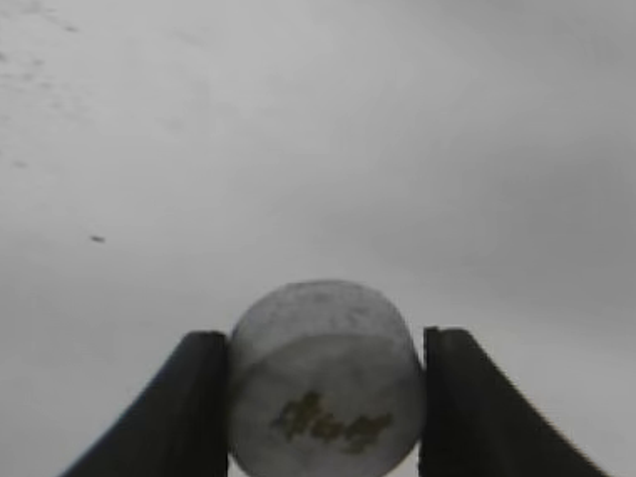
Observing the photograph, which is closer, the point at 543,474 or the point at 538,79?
the point at 543,474

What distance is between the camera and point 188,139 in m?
0.233

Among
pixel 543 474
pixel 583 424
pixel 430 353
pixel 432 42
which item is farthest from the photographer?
pixel 583 424

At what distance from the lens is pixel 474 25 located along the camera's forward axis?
0.221 m

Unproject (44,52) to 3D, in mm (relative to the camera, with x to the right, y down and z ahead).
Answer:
(-74, -50, 224)

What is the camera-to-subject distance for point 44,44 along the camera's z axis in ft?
0.731

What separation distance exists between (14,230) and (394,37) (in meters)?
0.123

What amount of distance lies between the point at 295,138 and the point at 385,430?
133mm

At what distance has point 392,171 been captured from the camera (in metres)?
0.236

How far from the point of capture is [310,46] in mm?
223

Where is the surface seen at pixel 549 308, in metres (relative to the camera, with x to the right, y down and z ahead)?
(0.071, 0.022, 0.252)

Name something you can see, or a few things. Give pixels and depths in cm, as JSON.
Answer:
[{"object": "cap", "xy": [325, 387], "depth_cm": 10.9}]

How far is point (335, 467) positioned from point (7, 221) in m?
0.162

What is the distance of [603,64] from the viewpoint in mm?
225

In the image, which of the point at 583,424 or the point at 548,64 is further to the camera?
the point at 583,424

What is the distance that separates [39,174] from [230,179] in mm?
54

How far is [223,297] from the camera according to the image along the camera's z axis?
251 mm

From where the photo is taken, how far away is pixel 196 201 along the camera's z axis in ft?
0.787
